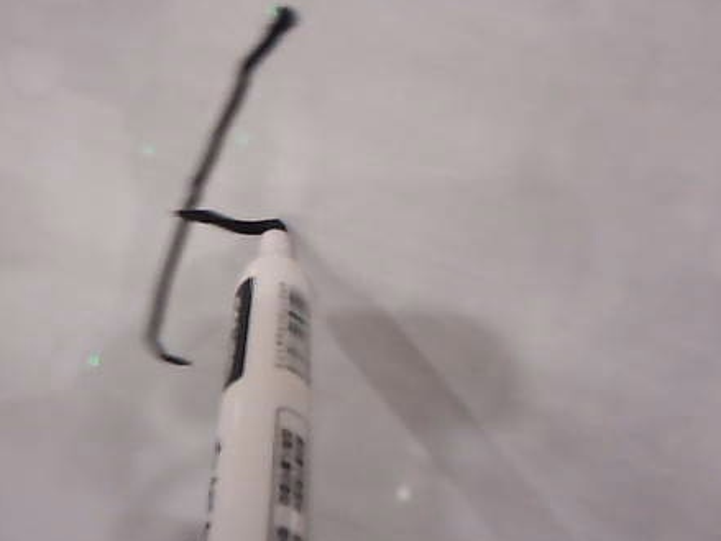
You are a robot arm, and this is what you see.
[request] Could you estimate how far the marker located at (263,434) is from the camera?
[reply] 4 inches
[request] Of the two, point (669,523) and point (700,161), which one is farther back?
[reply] point (669,523)
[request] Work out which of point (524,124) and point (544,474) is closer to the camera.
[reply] point (524,124)
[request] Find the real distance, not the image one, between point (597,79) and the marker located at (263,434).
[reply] 4 inches
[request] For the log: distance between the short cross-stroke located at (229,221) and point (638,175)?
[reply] 3 inches
